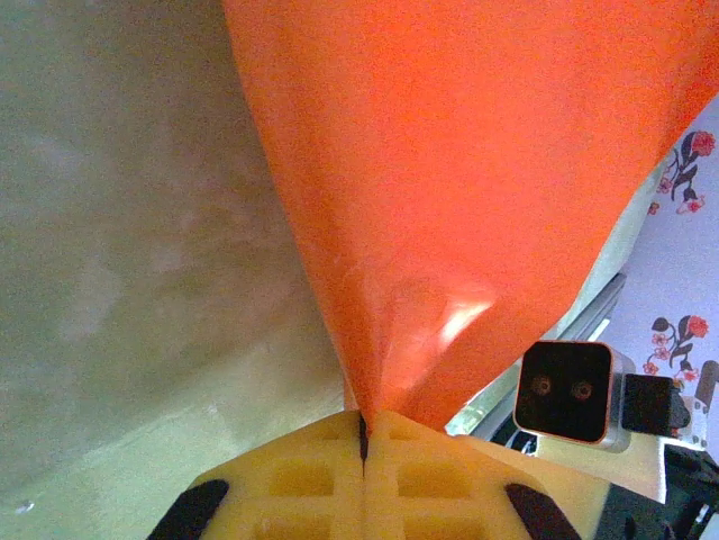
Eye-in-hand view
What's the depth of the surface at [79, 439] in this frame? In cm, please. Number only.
8.0

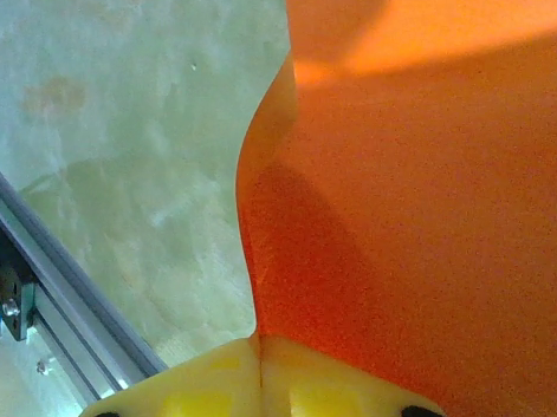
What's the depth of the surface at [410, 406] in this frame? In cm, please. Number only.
6.6

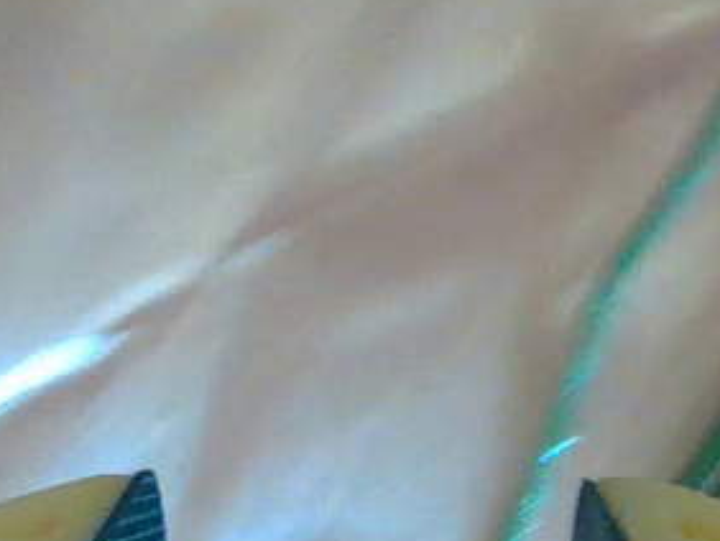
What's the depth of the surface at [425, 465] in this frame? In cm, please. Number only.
21.3

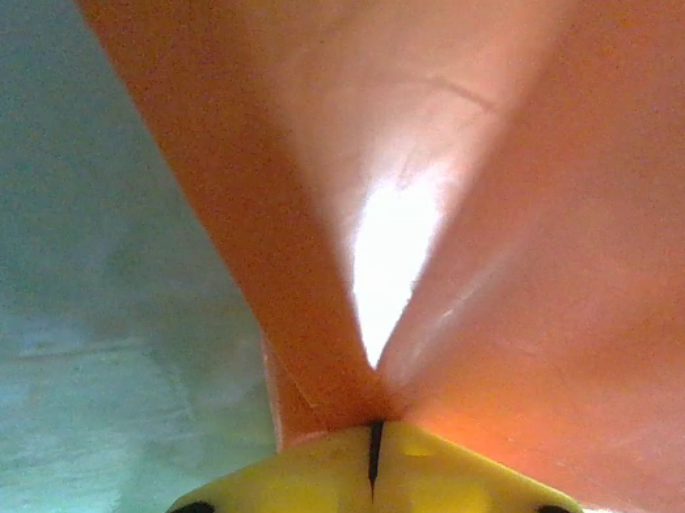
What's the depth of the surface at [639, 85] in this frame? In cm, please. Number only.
5.9

